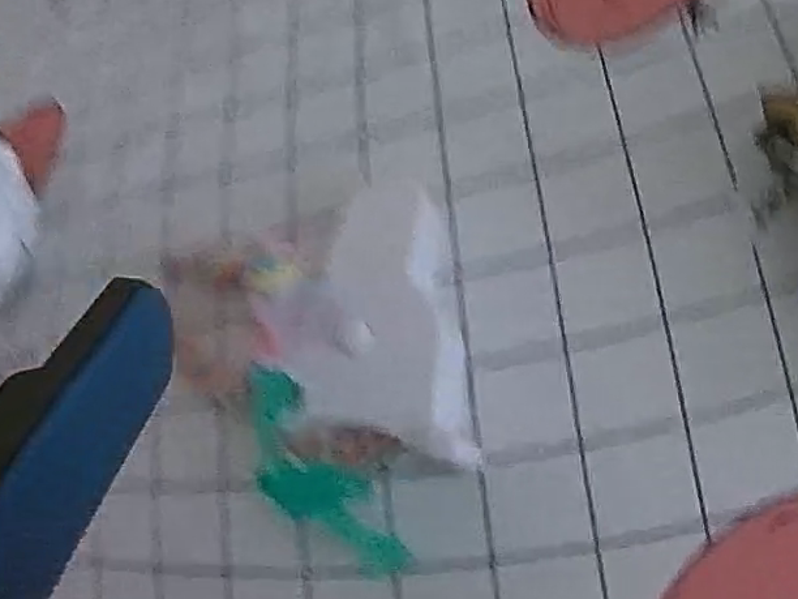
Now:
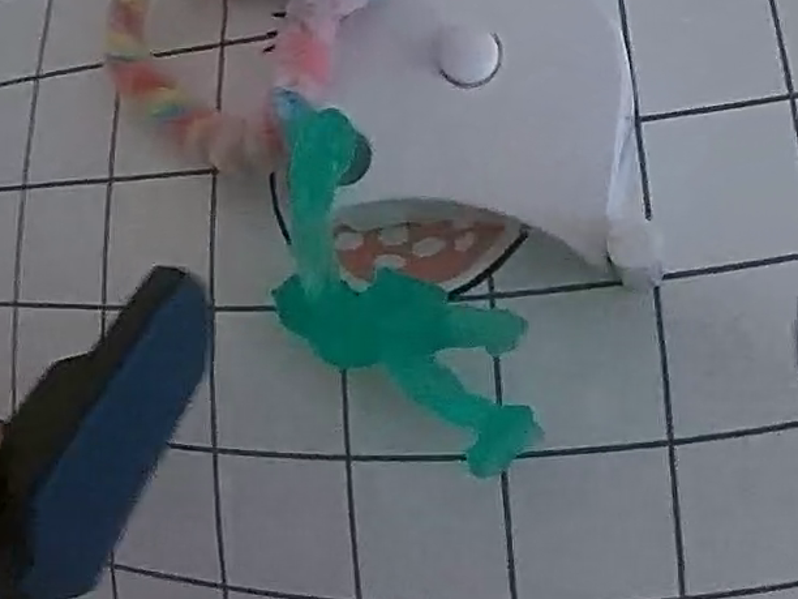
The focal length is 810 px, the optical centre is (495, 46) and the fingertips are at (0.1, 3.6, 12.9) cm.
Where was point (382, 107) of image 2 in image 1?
[309, 368]
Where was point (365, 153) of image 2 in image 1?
[300, 393]
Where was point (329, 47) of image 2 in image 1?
[276, 334]
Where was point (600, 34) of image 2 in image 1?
[428, 320]
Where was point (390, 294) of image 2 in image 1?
[320, 472]
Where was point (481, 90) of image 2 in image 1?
[362, 358]
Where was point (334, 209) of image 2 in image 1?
[283, 424]
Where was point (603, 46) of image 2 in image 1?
[429, 328]
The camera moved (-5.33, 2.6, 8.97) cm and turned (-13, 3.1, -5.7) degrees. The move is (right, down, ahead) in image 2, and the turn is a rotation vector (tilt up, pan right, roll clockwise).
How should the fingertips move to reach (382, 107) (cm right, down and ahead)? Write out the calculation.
In image 1: (309, 368)
Lens distortion: too large to triangulate
Estimated depth ≈ 13.6 cm
Right of the camera = (x - centre x) · depth / focal length = (382 - 495) · 13.6 / 810 = -1.9 cm
Down from the camera = (y - centre y) · depth / focal length = (107 - 46) · 13.6 / 810 = 1.0 cm
From the fingertips = (right, down, depth) - fingertips = (-1.9, 1.0, 13.6) - (0.1, 3.6, 12.9) = (-2.0, -2.6, 0.7) cm
Would the fingertips close on that exact spot? no
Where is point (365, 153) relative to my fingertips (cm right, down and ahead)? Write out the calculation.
In image 1: (300, 393)
Lens distortion: too large to triangulate
Estimated depth ≈ 13.2 cm
Right of the camera = (x - centre x) · depth / focal length = (365 - 495) · 13.2 / 810 = -2.1 cm
Down from the camera = (y - centre y) · depth / focal length = (153 - 46) · 13.2 / 810 = 1.7 cm
From the fingertips = (right, down, depth) - fingertips = (-2.1, 1.7, 13.2) - (0.1, 3.6, 12.9) = (-2.2, -1.9, 0.3) cm
Would the fingertips close on that exact spot? maybe
